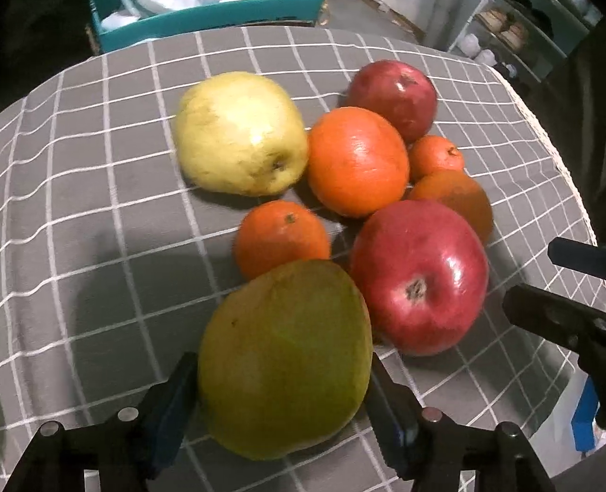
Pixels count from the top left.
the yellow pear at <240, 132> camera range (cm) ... 11.7
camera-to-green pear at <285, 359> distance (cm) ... 7.3
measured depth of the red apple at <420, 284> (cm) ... 10.6
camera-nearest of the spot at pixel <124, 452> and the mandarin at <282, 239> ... spot at pixel <124, 452>
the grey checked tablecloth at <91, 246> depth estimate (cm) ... 12.0
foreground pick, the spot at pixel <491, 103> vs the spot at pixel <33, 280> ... spot at pixel <33, 280>
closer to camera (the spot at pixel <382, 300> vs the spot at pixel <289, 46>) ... spot at pixel <382, 300>
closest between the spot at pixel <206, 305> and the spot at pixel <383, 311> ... spot at pixel <383, 311>
